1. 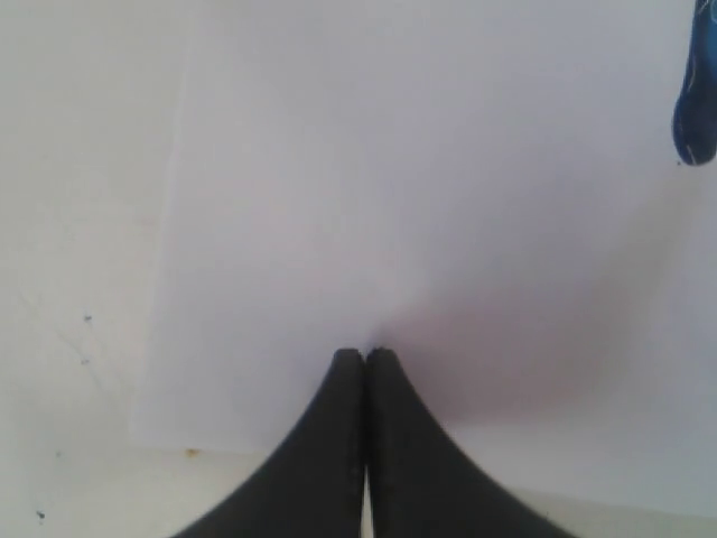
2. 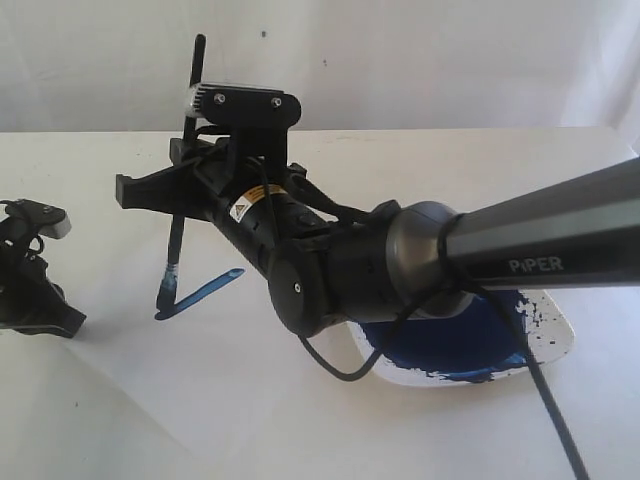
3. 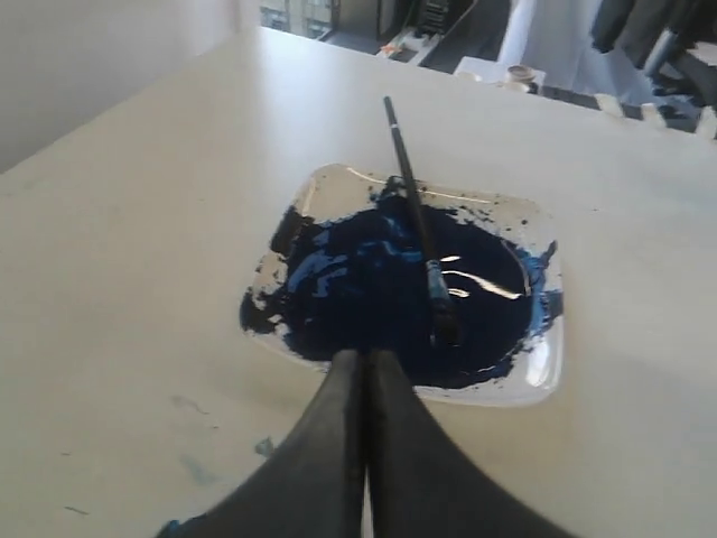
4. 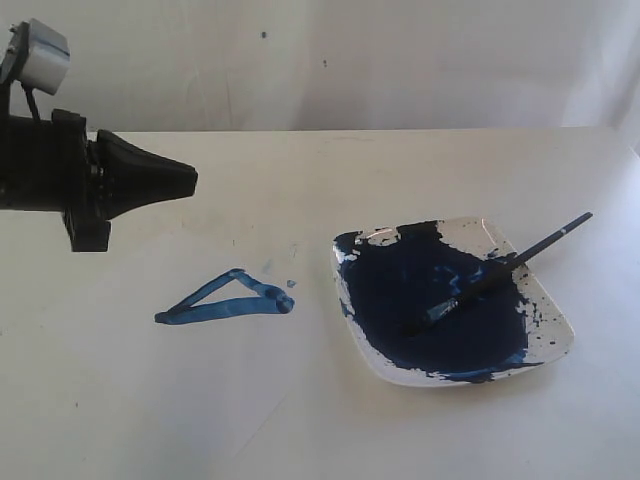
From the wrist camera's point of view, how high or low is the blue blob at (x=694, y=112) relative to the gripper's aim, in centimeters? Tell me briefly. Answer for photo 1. A correction of 5.4 centimeters up.
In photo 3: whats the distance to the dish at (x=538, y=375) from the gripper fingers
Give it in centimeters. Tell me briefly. Close to 30.0 centimeters.
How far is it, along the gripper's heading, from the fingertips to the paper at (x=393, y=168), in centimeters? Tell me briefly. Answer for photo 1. Approximately 2.5 centimeters.
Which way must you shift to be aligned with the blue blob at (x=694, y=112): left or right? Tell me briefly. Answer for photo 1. It's right for the blue blob at (x=694, y=112).
